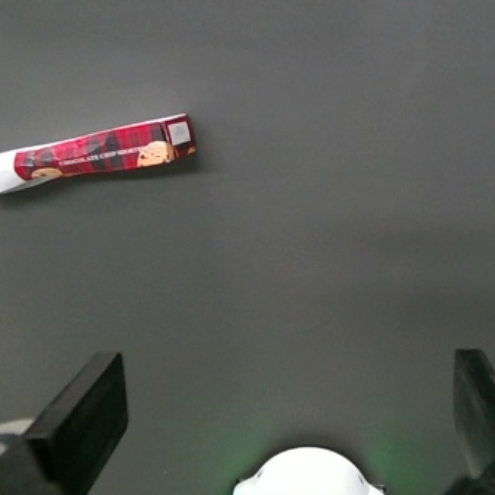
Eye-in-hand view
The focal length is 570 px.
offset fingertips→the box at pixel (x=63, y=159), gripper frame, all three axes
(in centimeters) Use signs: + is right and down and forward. (-23.0, -0.4, +36.4)
